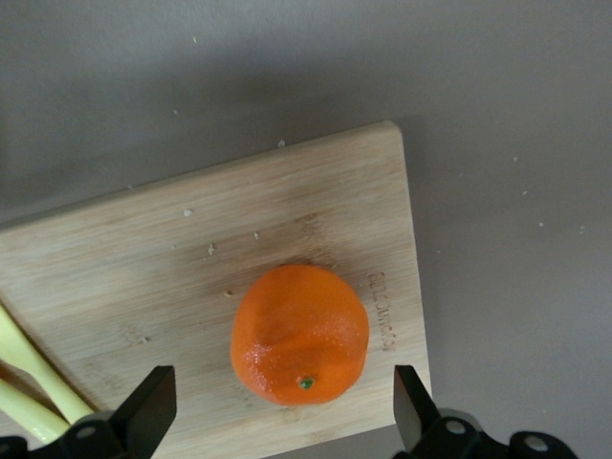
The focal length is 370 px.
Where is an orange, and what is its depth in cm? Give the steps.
Location: (300, 335)
Endpoints: (299, 265), (299, 404)
Apparent span = 404 - 265 = 139 px
Real span ≈ 7.0 cm
Distance = focal length · real span / apparent span = 370 · 7.0 / 139 = 18.6 cm
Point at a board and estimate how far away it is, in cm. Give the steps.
Location: (124, 284)
Endpoints: (49, 358), (416, 266)
Apparent span = √((416 - 49)² + (358 - 266)²) = 378 px
Real span ≈ 23.3 cm
Distance = focal length · real span / apparent span = 370 · 23.3 / 378 = 22.8 cm
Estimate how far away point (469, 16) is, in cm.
17.8
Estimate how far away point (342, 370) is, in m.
0.18
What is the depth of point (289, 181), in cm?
19.3
